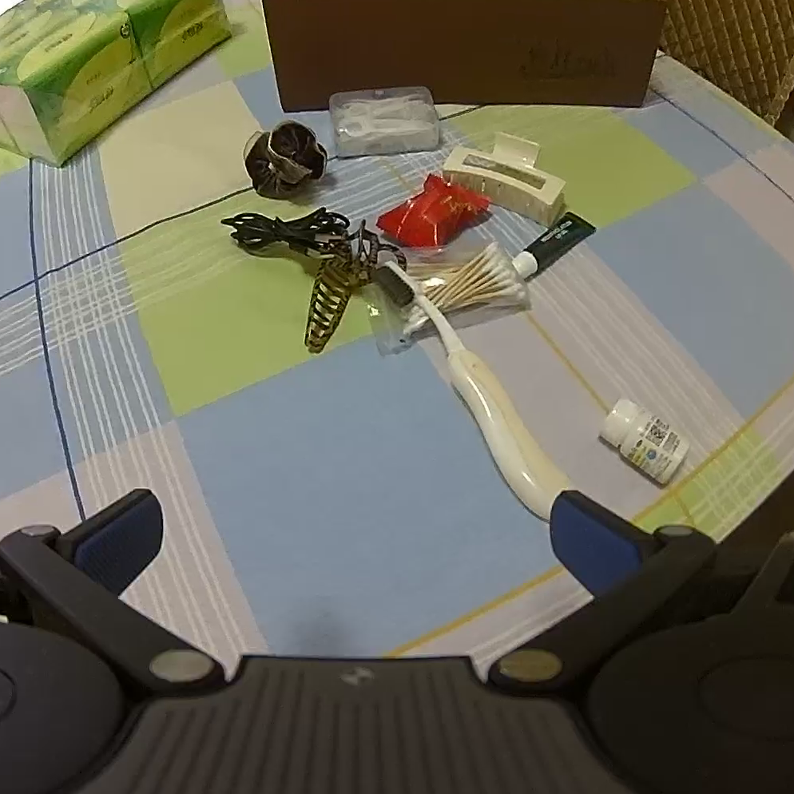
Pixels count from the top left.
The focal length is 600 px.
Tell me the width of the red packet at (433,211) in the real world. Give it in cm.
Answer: about 3.8 cm
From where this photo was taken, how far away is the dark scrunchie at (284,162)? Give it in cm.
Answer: about 39.9 cm
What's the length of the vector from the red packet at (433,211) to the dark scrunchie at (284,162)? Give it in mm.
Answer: about 109 mm
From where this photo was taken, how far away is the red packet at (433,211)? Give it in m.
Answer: about 0.379 m
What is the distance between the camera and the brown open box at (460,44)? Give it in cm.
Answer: about 44.1 cm
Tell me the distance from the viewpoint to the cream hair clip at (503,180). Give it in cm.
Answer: about 39.1 cm
